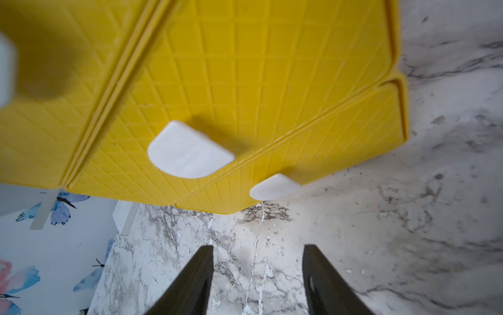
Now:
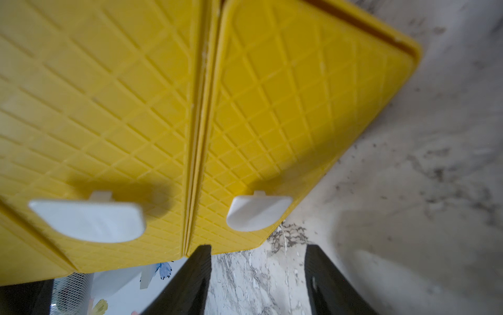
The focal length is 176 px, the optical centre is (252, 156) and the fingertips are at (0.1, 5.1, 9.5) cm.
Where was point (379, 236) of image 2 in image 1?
[346, 223]
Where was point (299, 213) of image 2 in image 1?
[286, 197]
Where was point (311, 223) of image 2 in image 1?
[295, 206]
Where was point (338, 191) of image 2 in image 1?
[326, 191]
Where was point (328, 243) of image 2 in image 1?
[307, 222]
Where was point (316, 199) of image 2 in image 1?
[305, 192]
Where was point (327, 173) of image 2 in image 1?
[321, 178]
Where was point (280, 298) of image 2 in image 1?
[243, 255]
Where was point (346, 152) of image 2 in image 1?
[340, 171]
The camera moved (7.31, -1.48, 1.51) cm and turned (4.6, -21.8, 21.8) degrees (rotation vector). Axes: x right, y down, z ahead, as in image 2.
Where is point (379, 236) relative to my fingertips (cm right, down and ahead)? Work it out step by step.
In image 1: (346, 223)
Lens distortion: small
Corrected for the turn = (346, 223) rotated by (-4.6, 21.8, -21.8) degrees = (501, 196)
Shift in x = 501 − 379 = 122 px
Pixels from centre = 501 − 252 = 249 px
Depth = (focal length × move right − pixels from centre × move ahead) / shift = (176 × 7.31 − 249 × 1.51) / 122 = (1286.56 − 375.99) / 122 = 910.57 / 122 = 7.5 cm
Right of the camera ≈ 5.4 cm
Down from the camera ≈ 3.2 cm
From the fingertips = (right, down, depth) − fingertips = (5.4, 3.2, 7.5) − (0.1, 5.1, 9.5) = (5.3, -1.9, -2.0) cm
Would closing now pinch that exact spot? no
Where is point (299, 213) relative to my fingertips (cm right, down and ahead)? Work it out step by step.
In image 1: (286, 197)
Lens distortion: small
Corrected for the turn = (286, 197) rotated by (-4.6, 21.8, -21.8) degrees = (385, 188)
Shift in x = 385 − 299 = 86 px
Pixels from centre = 385 − 252 = 133 px
Depth = (focal length × move right − pixels from centre × move ahead) / shift = (176 × 7.31 − 133 × 1.51) / 86 = (1286.56 − 200.83) / 86 = 1085.73 / 86 = 12.6 cm
Right of the camera ≈ 3.4 cm
Down from the camera ≈ 3.8 cm
From the fingertips = (right, down, depth) − fingertips = (3.4, 3.8, 12.6) − (0.1, 5.1, 9.5) = (3.3, -1.3, 3.1) cm
Would closing now pinch that exact spot? no
